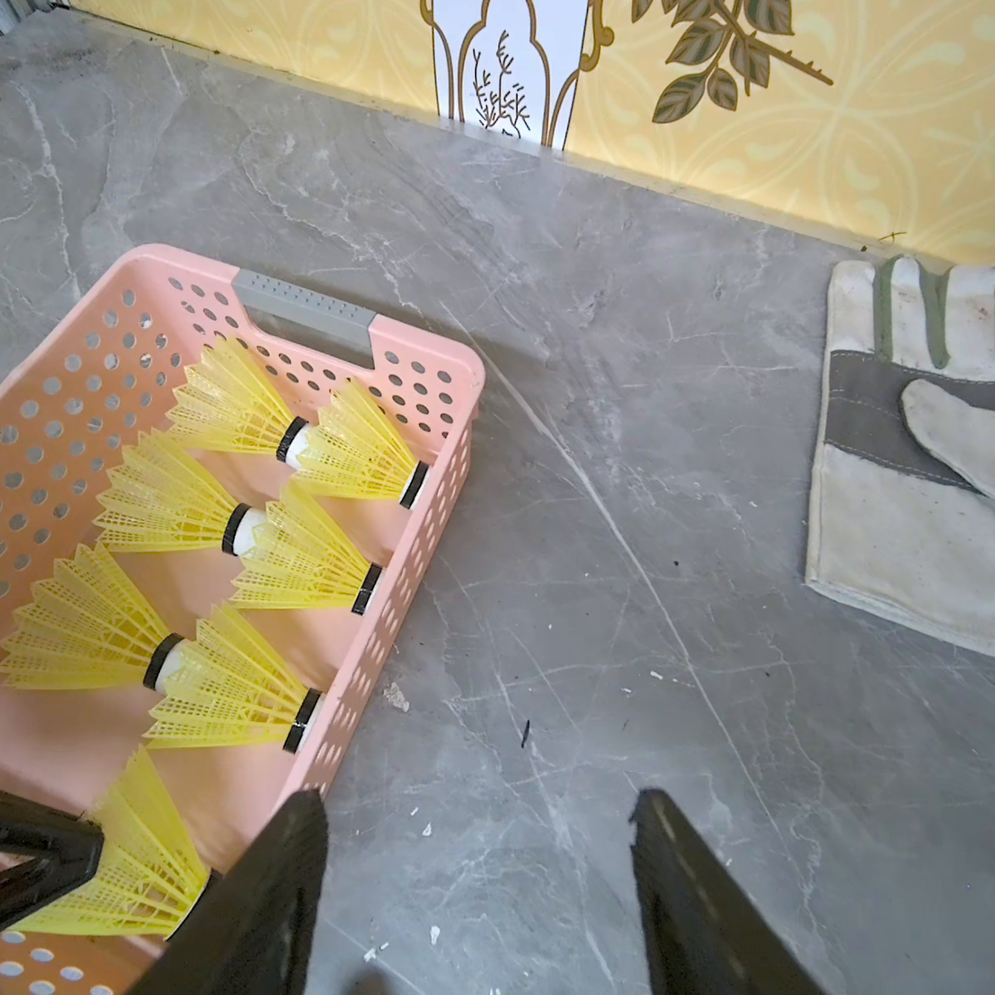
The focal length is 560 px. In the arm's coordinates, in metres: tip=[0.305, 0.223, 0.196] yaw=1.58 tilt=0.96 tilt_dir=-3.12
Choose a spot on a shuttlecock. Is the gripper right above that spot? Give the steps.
Shuttlecock: pixel (169, 506)
Where the gripper would land: (476, 826)
Gap right in the picture ≈ -0.158 m
Gap up in the picture ≈ 0.132 m
Picture right, in the arm's axes = (cos(yaw), sin(yaw)) = (cos(1.58), sin(1.58)) = (-0.009, 1.000)
Picture up, in the arm's axes = (-sin(yaw), cos(yaw)) = (-1.000, -0.009)
Move = gap right × picture right + gap up × picture up = -0.158 × (-0.009, 1.000) + 0.132 × (-1.000, -0.009) = (-0.131, -0.159) m
Goal = tip + move = (0.305, 0.223) + (-0.131, -0.159) = (0.174, 0.064) m
Distance to move = √((-0.131)² + (-0.159)²) = 0.206 m
Lined up (within 0.02 m)? 0.206 ≥ 0.02, so no
